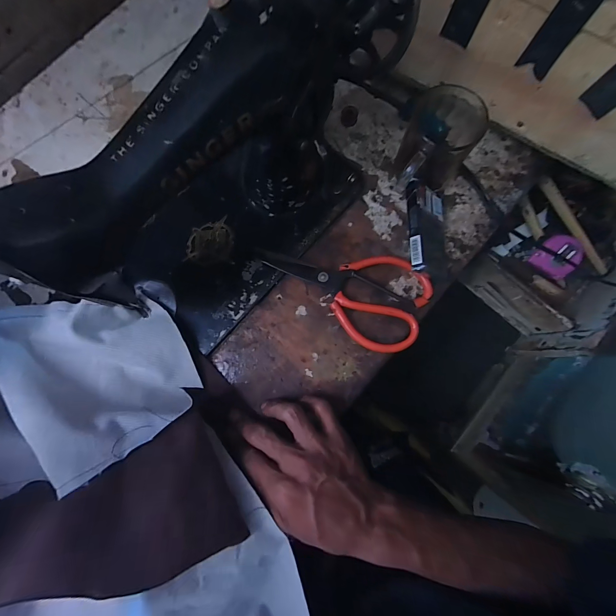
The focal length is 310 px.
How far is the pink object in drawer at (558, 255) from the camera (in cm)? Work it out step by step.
Edge pixels: (540, 273), (575, 238)
Physical size parallel to the image plane ≈ 6.9 cm
Size in the image = √((575 - 540)² + (273 - 238)²) = 49 px
Distance from the camera = focal length × physical size / size in the image = 310 × 6.9 / 49 = 43.7 cm
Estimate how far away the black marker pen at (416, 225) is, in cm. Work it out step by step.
Edge pixels: (413, 180), (417, 270)
Physical size parallel to the image plane ≈ 9.4 cm
Size in the image = √((417 - 413)² + (270 - 180)²) = 90 px
Distance from the camera = focal length × physical size / size in the image = 310 × 9.4 / 90 = 32.4 cm
